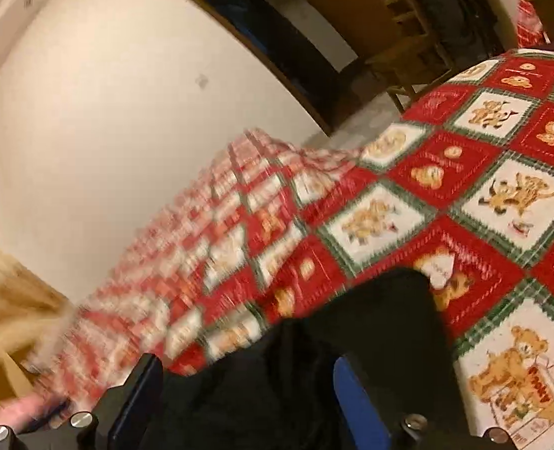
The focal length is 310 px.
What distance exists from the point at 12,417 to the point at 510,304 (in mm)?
1583

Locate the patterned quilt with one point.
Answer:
(544,214)

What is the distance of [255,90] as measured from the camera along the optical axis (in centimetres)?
227.5

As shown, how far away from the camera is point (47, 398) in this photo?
0.869 metres

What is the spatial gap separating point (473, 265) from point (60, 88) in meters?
2.829

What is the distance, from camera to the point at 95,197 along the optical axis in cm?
222.6

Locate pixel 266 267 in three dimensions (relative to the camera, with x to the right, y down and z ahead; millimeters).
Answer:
(-12, 52, 378)

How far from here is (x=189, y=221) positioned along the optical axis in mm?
891

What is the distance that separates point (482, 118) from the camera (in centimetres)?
26.2

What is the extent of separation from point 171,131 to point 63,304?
1.636 meters

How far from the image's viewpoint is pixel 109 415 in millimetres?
60

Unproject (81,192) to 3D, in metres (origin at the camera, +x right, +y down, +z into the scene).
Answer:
(-1.596, -0.332, 2.185)

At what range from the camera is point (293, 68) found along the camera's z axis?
355.7 cm

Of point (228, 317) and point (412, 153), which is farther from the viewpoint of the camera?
point (228, 317)

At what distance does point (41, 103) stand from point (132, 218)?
53.99 inches

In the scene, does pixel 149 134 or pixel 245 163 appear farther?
pixel 149 134

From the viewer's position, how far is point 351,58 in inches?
147.48

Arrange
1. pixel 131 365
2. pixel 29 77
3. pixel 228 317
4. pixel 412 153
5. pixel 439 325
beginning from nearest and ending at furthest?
pixel 439 325, pixel 412 153, pixel 228 317, pixel 131 365, pixel 29 77
